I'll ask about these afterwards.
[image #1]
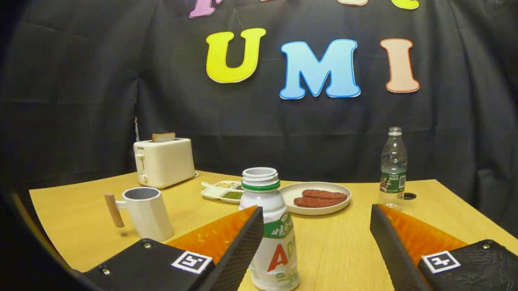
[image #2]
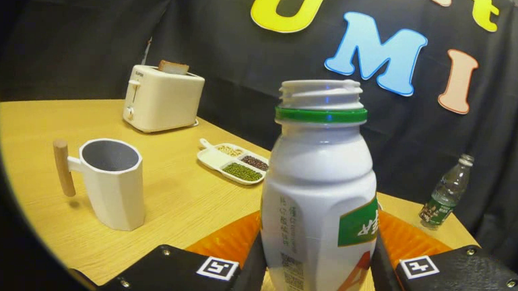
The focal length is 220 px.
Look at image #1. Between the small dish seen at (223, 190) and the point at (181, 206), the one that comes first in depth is the point at (181, 206).
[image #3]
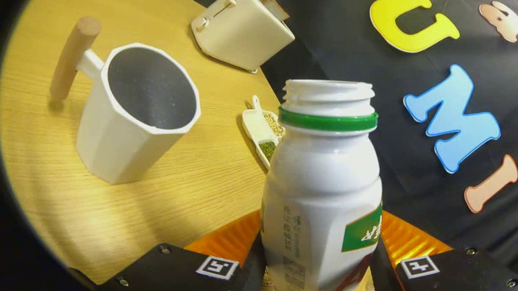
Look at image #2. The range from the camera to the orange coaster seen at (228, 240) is 109 mm.
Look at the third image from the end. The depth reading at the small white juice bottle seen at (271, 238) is 200 mm.
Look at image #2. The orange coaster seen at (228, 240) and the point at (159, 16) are 1316 mm apart.
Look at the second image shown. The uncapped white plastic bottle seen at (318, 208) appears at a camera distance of 77 mm.
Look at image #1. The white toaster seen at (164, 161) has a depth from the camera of 709 mm.
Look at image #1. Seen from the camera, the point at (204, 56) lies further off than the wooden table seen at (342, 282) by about 795 mm.
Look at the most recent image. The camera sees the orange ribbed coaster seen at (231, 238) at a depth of 111 mm.
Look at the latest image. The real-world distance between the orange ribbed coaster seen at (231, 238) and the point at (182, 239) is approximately 99 mm.
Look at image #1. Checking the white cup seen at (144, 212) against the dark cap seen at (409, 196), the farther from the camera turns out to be the dark cap.
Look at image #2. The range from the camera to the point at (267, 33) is 739 mm.
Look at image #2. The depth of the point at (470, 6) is 406 mm.
